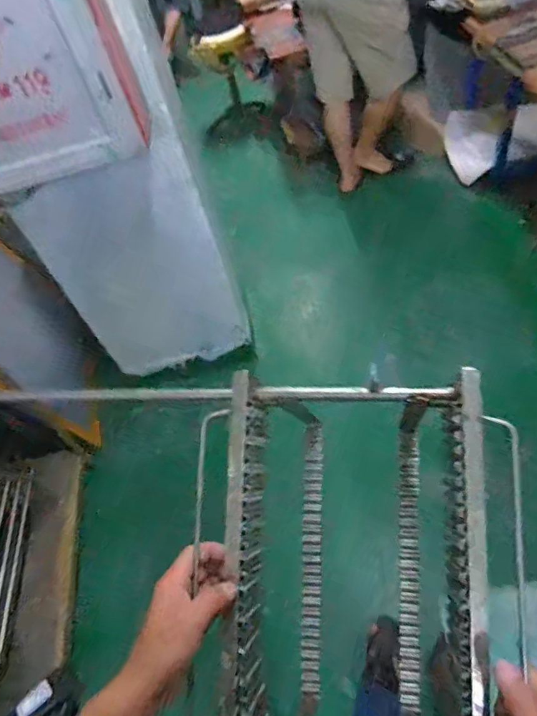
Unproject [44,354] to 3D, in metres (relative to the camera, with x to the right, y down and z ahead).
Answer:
(-0.840, -0.003, 1.881)

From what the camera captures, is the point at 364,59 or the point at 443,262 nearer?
the point at 364,59

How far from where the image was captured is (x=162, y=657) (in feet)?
1.318

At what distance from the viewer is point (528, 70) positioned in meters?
1.497

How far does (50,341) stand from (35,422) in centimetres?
43.0

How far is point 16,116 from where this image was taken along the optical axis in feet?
3.700

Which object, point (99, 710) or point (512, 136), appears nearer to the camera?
point (99, 710)

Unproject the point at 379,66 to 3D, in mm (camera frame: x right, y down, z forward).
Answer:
(498, -1278, 2312)

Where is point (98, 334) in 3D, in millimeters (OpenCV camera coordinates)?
(-628, -75, 1860)

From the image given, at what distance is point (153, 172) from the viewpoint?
1524 mm

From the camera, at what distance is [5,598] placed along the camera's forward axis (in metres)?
1.254

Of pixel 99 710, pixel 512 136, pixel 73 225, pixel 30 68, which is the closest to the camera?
pixel 99 710

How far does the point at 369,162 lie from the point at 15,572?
2423mm

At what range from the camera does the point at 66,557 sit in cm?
163.1

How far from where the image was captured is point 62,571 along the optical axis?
1.625 metres

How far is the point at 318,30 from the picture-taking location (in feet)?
7.744

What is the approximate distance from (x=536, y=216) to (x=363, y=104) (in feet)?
3.148

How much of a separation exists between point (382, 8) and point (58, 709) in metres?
2.508

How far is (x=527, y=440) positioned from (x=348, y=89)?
1768 mm

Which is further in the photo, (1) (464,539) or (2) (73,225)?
(2) (73,225)

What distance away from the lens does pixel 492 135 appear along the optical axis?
2.340m

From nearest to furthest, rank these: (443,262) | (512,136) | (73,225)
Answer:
(73,225)
(512,136)
(443,262)

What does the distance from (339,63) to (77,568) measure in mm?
2361
